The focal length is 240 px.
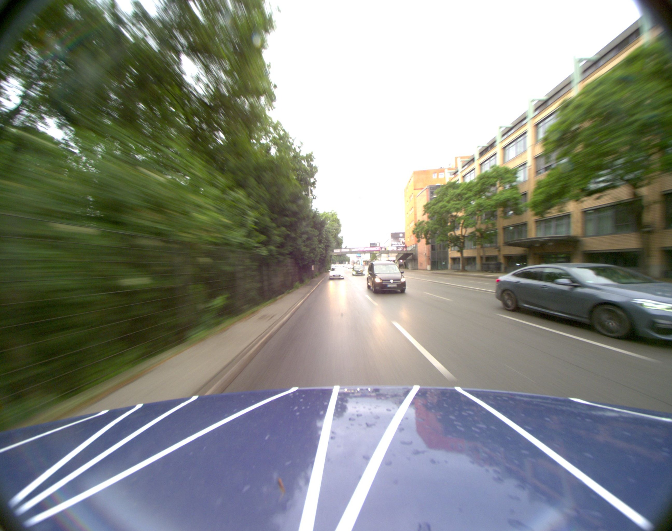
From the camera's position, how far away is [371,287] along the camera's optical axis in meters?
13.8

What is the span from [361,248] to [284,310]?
54.8 m

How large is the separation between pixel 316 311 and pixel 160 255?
5579 millimetres

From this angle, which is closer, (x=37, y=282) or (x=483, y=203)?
(x=37, y=282)

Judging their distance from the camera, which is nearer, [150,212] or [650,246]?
[150,212]

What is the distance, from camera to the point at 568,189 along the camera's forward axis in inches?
619

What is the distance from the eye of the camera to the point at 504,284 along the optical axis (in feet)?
24.3

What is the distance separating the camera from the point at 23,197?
334cm

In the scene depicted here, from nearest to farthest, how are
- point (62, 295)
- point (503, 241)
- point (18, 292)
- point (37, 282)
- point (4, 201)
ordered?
point (18, 292) < point (62, 295) < point (37, 282) < point (4, 201) < point (503, 241)

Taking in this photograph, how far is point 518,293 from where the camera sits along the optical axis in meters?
6.68

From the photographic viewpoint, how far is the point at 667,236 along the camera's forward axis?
1782 cm

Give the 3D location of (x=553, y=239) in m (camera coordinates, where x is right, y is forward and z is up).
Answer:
(22.45, 24.48, 2.92)

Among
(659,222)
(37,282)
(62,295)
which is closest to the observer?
(62,295)

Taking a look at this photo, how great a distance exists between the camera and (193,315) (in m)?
4.91

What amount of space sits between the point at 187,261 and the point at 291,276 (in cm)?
987

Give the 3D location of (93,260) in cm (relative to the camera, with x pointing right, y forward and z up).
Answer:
(-370, 359, 12)

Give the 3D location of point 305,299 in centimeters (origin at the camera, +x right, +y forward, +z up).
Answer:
(-157, 1146, -150)

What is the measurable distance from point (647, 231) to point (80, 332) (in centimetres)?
3227

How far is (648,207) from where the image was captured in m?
18.8

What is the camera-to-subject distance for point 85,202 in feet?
10.7

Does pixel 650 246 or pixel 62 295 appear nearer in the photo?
pixel 62 295

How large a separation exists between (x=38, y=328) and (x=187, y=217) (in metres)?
2.67

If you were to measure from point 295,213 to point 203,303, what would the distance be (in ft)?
17.5
